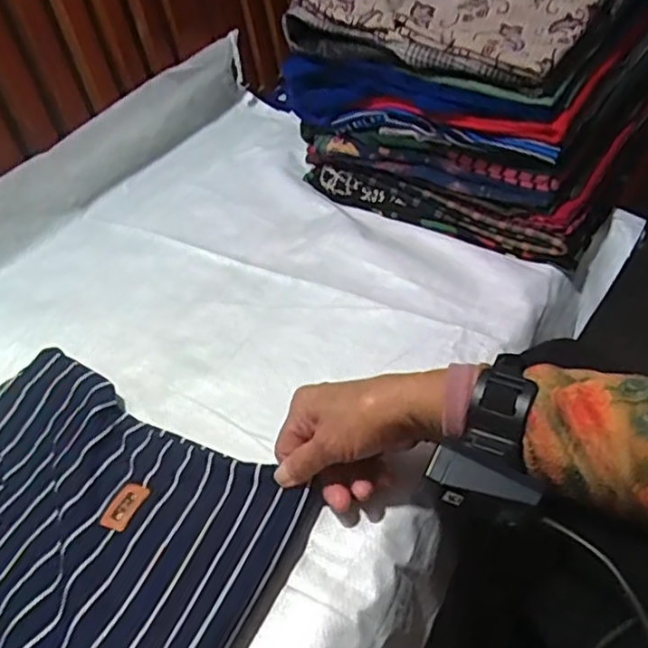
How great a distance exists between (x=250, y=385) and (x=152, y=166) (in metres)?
0.35

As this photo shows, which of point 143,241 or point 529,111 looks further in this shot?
point 143,241

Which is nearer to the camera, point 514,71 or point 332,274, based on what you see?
point 514,71

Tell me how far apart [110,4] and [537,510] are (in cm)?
65.2

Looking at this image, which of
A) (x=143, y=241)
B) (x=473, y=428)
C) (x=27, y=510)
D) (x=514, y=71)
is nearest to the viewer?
(x=473, y=428)

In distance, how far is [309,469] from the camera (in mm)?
453

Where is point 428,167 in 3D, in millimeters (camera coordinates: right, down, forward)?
(109, -162, 683)

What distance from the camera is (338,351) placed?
1.915 ft

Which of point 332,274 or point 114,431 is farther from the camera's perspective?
point 332,274

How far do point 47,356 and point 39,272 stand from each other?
0.418 ft

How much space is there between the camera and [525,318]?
60.0 cm

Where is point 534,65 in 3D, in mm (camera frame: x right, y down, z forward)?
(180, -220, 557)

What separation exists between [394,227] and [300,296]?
143 mm

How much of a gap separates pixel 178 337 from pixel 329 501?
23.0 cm

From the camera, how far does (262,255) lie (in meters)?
0.69

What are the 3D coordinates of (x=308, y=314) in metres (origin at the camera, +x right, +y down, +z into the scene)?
(-0.014, -0.009, 0.620)

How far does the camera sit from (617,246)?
2.240 feet

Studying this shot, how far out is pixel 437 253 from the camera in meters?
0.68

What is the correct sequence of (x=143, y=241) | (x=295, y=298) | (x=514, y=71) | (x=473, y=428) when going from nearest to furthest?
(x=473, y=428) → (x=514, y=71) → (x=295, y=298) → (x=143, y=241)

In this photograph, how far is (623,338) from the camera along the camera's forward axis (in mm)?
1171

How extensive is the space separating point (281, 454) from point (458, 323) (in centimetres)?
21.8

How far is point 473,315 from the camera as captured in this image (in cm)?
61.1

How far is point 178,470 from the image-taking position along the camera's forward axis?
0.49 metres
